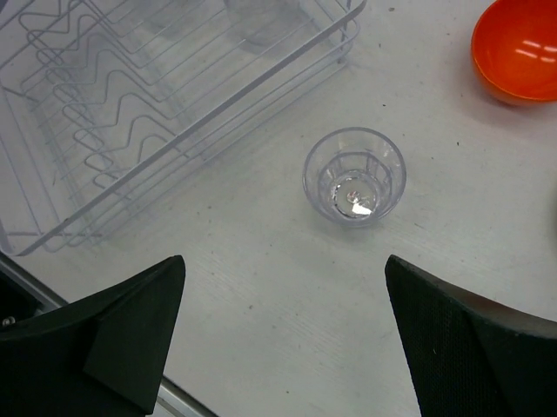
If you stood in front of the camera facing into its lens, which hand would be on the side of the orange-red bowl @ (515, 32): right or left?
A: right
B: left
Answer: B
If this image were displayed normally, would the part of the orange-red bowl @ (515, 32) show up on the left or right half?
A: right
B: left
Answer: A
